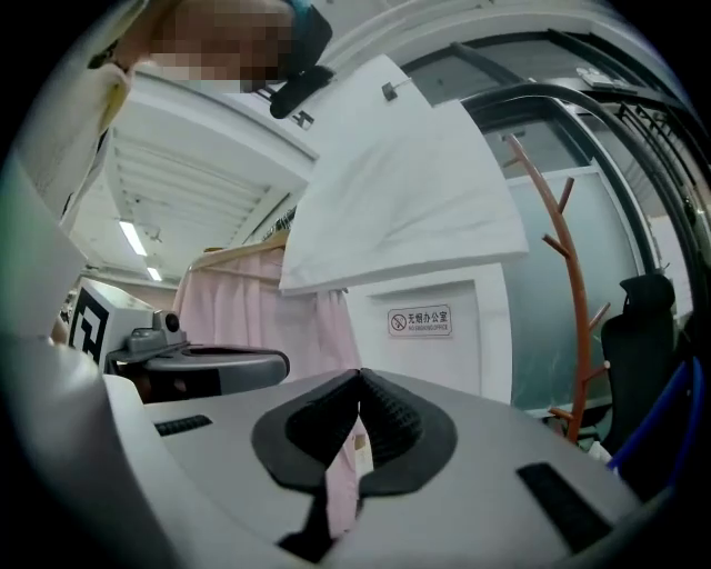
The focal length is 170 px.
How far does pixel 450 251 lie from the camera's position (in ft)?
0.51

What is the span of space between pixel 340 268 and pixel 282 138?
5.087 feet

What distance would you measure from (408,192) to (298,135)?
1554mm

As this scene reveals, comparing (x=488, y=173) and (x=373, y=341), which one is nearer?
(x=488, y=173)

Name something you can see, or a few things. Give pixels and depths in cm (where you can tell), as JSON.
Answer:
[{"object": "white garment", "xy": [400, 190], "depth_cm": 20.0}, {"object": "orange coat stand", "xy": [578, 289]}]

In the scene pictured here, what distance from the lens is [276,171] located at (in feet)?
3.61

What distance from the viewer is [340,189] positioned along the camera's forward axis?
0.29m

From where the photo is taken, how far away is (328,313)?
50.4cm

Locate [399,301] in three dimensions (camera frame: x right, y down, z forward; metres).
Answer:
(0.154, 0.059, 0.651)

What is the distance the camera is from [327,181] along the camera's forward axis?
333 millimetres

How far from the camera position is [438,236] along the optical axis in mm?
163

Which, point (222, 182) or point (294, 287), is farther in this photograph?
point (222, 182)

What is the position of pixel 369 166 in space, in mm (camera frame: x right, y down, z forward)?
(15, -206, 250)

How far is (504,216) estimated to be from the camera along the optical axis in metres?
0.12

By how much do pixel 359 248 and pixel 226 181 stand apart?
2093mm

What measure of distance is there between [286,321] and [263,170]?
4.370ft

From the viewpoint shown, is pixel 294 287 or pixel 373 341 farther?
pixel 373 341

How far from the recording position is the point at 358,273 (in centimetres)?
22.5
